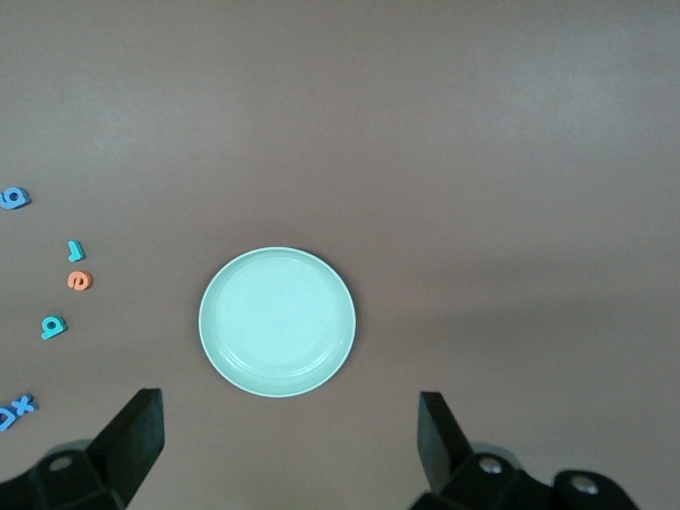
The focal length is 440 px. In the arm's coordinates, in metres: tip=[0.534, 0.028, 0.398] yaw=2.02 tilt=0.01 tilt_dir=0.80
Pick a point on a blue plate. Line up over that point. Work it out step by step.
Blue plate: pixel (277, 315)
Going straight down, the gripper lands at: (311, 250)
Error right in the image ≈ -0.045 m
Error up in the image ≈ -0.085 m
Image right, in the arm's axes = (cos(yaw), sin(yaw)) = (cos(2.02), sin(2.02)) = (-0.434, 0.901)
Image up, in the arm's axes = (-sin(yaw), cos(yaw)) = (-0.901, -0.434)
Move = error right · image right + error up · image up = -0.045 · (-0.434, 0.901) + (-0.085) · (-0.901, -0.434) = (0.096, -0.004) m
New position = tip + move = (0.534, 0.028) + (0.096, -0.004) = (0.630, 0.024) m
Length of the move = √(0.096² + (-0.004)²) = 0.096 m
Already lined up (within 0.02 m)? 0.096 ≥ 0.02, so no
